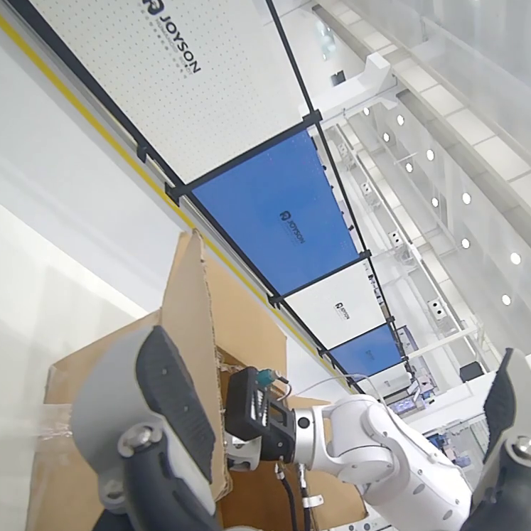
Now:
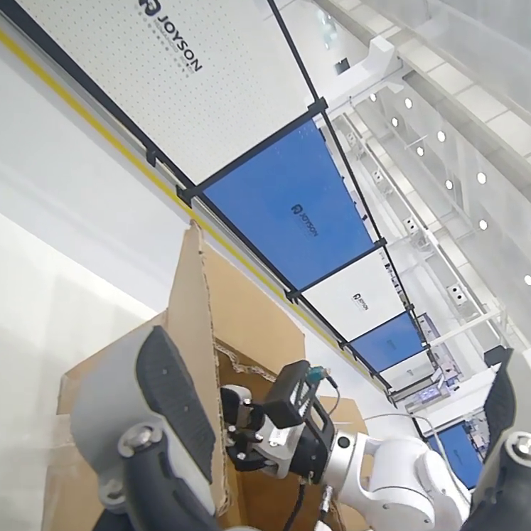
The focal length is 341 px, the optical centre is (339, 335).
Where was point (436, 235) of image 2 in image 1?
[419, 250]
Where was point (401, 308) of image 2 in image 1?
[381, 320]
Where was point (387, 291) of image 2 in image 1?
[368, 302]
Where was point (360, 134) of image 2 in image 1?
[352, 146]
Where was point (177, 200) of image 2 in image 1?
[165, 198]
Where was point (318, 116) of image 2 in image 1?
[312, 127]
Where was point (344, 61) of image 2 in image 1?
[340, 73]
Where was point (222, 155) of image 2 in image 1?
[214, 157]
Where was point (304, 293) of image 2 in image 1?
[287, 298]
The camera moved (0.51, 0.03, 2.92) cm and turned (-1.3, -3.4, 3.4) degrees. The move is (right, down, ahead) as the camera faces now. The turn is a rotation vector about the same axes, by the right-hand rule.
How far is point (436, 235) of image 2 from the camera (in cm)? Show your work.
Match in image 1: (419, 250)
Lens distortion: small
Without the rotation = (419, 250) rotated by (1.3, 3.4, -3.4) degrees = (436, 235)
Shift in x = 436 − 436 = 0 px, too small to triangulate
Depth ≈ 997.9 cm
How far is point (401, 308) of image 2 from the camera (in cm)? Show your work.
Match in image 1: (381, 320)
Lens distortion: small
Without the rotation = (381, 320) rotated by (1.3, 3.4, -3.4) degrees = (401, 309)
Shift in y = 309 − 308 = 1 px, too small to triangulate
Depth ≈ 434.3 cm
